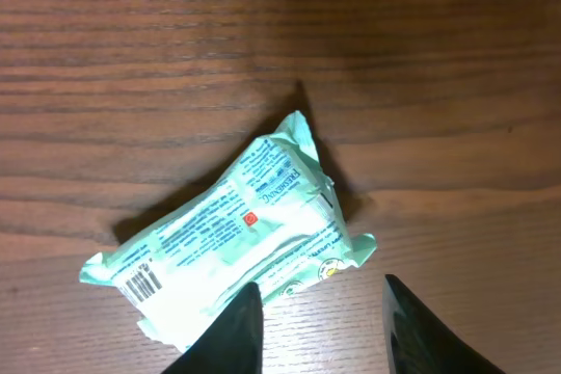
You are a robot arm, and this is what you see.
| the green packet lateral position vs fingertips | 2.4cm left |
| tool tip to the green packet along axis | 5.3cm |
